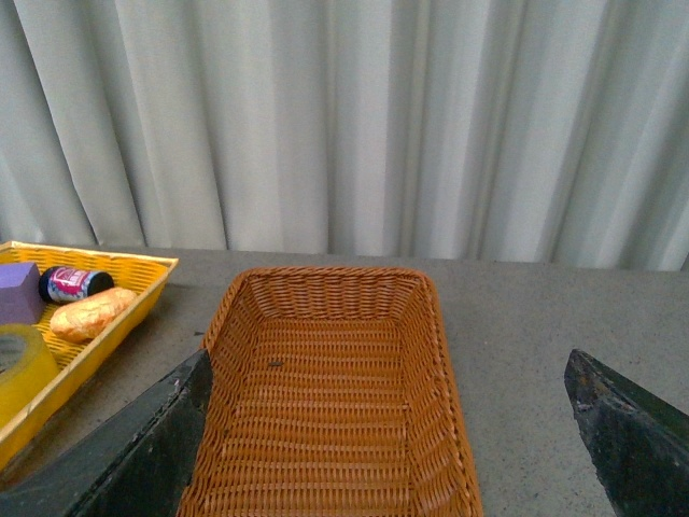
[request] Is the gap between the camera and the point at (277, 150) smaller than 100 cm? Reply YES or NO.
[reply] YES
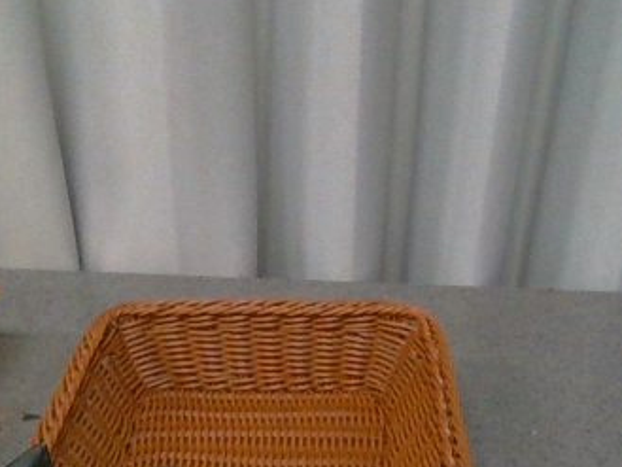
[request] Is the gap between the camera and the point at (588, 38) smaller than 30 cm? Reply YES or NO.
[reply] NO
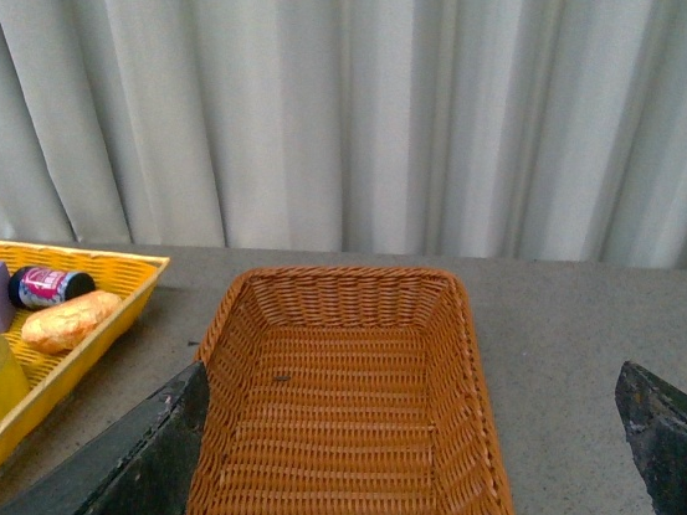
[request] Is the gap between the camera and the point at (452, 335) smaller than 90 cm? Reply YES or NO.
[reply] YES
